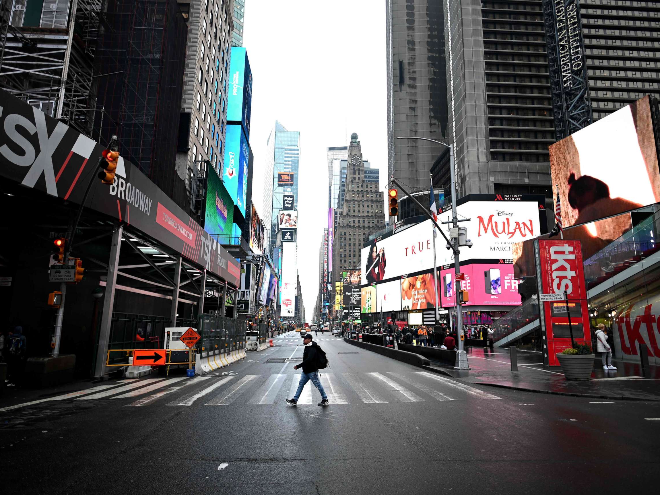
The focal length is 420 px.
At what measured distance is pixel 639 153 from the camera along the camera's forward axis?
127ft

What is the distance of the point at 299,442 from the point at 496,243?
2569 inches

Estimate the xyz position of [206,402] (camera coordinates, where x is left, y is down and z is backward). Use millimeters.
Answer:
(3075, 3863, -10350)

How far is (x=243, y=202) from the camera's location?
79.0 meters

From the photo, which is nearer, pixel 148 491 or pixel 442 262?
pixel 148 491

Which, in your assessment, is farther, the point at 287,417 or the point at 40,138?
the point at 40,138

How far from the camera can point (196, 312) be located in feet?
134

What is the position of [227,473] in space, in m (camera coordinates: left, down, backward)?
(1.28, 2.81, -5.19)

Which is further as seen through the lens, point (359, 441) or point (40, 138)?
point (40, 138)

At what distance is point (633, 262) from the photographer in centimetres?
2011

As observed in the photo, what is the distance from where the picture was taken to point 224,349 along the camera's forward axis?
22.8 meters

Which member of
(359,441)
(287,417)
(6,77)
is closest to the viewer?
(359,441)

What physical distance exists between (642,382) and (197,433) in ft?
44.0

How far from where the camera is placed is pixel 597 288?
2245 centimetres

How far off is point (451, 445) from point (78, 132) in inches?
542

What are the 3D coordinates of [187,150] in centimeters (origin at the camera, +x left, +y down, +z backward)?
(1594, -1083, -4661)

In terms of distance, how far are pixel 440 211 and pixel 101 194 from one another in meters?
39.1

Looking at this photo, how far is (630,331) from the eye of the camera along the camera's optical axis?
1901cm

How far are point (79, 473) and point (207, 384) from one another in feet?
29.9

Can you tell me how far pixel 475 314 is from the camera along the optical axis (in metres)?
65.1

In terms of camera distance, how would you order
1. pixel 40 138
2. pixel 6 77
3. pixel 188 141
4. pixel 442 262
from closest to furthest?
pixel 40 138
pixel 6 77
pixel 188 141
pixel 442 262

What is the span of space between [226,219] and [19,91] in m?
34.1

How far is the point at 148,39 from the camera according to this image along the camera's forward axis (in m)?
36.5
